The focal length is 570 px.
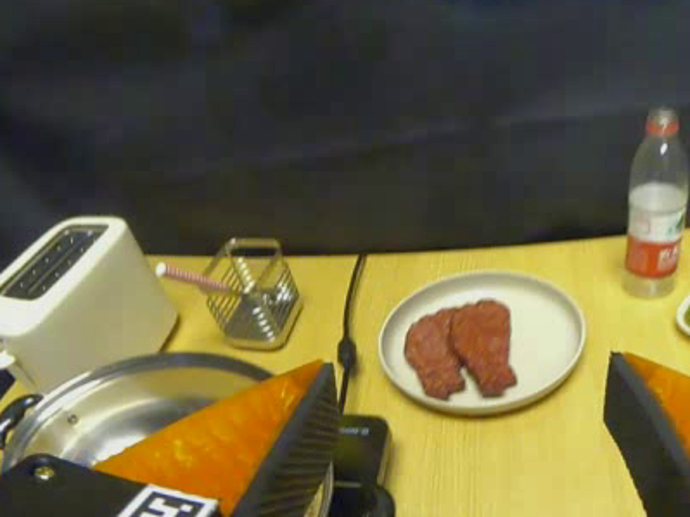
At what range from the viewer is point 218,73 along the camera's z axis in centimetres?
60.9

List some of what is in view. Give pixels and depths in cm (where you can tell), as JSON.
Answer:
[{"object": "clear bottle", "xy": [658, 203]}, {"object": "pot", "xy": [109, 407], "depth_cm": 42.8}, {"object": "small wire rack", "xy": [256, 289]}, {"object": "white toaster", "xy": [71, 303], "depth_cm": 47.1}, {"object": "black cable", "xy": [348, 312]}]

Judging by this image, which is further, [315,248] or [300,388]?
[315,248]

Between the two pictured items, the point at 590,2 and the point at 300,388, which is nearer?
the point at 300,388

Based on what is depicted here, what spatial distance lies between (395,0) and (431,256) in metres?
0.358

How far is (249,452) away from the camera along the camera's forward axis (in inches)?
4.40

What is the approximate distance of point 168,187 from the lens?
27.74 inches

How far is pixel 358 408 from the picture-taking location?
524 mm

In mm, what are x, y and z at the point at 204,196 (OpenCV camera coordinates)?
(-185, -85, 709)

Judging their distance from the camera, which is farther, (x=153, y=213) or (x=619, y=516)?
(x=153, y=213)

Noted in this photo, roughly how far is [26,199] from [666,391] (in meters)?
0.785

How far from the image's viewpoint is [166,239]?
0.755 m

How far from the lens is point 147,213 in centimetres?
73.0

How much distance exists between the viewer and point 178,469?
103 mm

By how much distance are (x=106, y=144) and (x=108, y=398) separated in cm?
39.8

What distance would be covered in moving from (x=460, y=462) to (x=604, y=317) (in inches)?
9.26

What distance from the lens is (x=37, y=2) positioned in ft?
1.827

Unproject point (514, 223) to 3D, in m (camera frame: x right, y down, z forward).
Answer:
(0.214, -0.046, 0.677)
